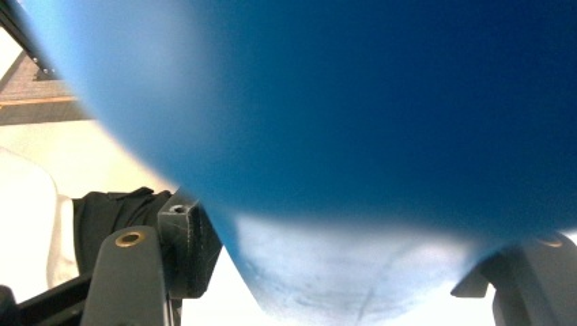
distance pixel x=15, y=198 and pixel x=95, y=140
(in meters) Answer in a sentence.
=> My estimate is 0.930 meters.
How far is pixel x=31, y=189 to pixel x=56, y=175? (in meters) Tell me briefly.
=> Somewhere around 0.904 meters.
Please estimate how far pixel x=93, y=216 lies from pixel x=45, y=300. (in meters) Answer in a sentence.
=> I'd say 0.374 meters.
